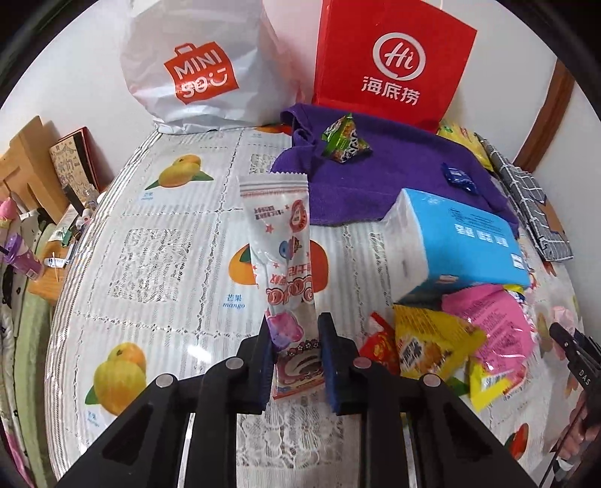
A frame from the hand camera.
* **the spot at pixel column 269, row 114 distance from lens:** 29.6 cm
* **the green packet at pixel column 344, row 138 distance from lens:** 23.7 cm
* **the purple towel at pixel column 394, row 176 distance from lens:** 27.0 cm
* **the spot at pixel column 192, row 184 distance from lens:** 23.4 cm
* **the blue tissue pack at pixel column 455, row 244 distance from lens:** 14.4 cm
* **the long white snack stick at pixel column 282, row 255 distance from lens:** 9.0 cm
